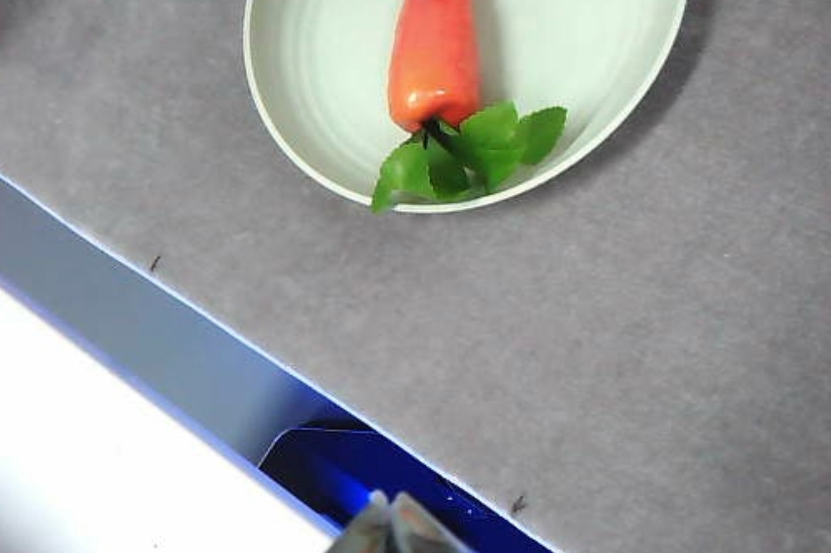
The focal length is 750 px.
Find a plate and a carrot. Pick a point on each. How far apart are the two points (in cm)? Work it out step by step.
Plate: at (583, 44), depth ~ 33.4 cm
Carrot: at (435, 47), depth ~ 31.5 cm
Gap across the image ~ 6.7 cm
Depth gap = 33.4 - 31.5 = 1.9 cm
Distance = sqrt(gap across the image**2 + depth gap**2) = sqrt(6.7**2 + 1.9**2) = 7.0 cm
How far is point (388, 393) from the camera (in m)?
0.340
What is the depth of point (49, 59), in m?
0.422
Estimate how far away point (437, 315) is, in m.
0.339
